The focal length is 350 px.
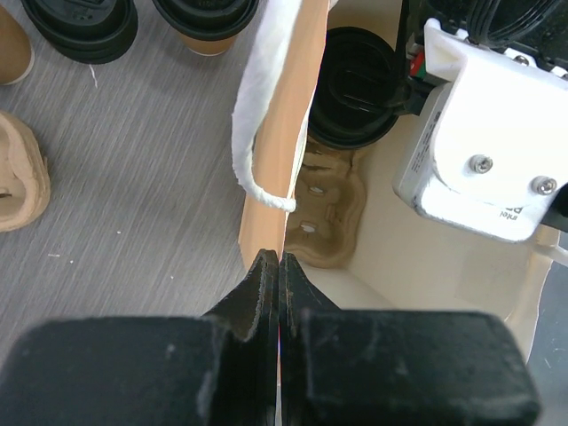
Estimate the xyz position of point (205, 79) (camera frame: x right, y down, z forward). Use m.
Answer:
(-0.083, -0.142, 0.364)

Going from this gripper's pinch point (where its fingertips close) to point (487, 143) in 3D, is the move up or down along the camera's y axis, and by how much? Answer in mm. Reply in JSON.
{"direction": "up", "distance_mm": 37}

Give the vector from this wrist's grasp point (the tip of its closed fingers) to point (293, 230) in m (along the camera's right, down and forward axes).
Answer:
(0.012, -0.002, 0.218)

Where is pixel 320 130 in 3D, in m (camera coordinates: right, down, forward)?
(0.028, -0.066, 0.270)

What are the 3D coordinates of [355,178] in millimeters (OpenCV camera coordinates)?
(70, -36, 348)

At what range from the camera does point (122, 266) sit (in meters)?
0.368

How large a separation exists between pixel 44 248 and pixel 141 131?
0.154 metres

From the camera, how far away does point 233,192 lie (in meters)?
0.383

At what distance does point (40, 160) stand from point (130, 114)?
0.094 m

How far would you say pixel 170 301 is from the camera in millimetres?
382

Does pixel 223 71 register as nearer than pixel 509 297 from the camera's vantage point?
No

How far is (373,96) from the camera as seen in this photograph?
0.260 metres

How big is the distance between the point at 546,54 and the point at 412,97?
50 millimetres

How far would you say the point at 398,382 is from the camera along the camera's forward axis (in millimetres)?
31

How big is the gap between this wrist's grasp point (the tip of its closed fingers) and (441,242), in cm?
12.6

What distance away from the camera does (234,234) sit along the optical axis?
1.277ft

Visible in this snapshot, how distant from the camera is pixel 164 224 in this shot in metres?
0.372

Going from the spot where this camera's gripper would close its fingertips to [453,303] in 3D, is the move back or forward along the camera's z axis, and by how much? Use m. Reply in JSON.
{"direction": "forward", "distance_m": 0.049}

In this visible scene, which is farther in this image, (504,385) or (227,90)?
(227,90)

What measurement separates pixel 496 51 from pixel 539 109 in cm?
5.5

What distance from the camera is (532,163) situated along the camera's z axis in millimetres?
92

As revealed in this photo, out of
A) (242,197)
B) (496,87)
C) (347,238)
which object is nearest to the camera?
(496,87)

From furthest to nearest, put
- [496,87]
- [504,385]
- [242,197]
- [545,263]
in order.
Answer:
[242,197] → [545,263] → [496,87] → [504,385]

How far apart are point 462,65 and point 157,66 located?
335 mm

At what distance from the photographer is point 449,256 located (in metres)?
0.211

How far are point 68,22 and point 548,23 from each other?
33.4 centimetres

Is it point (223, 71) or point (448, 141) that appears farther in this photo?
point (223, 71)
